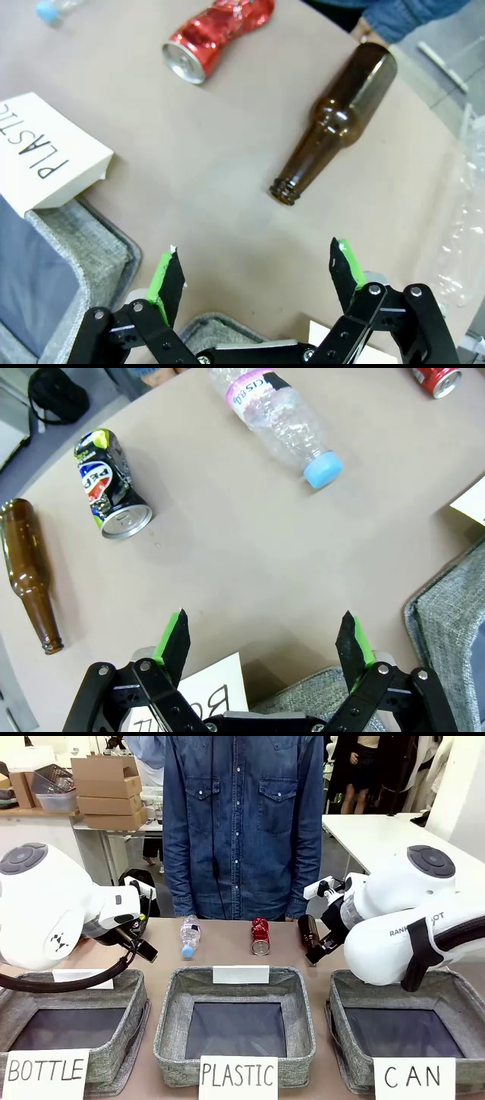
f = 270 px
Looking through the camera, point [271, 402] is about 208 millimetres away.
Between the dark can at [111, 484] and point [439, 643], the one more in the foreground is point [439, 643].
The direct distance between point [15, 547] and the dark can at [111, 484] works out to 155 millimetres.
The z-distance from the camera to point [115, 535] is 262 millimetres.
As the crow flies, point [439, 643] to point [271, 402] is 234 millimetres.
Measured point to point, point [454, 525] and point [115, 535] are 344 millimetres apart.
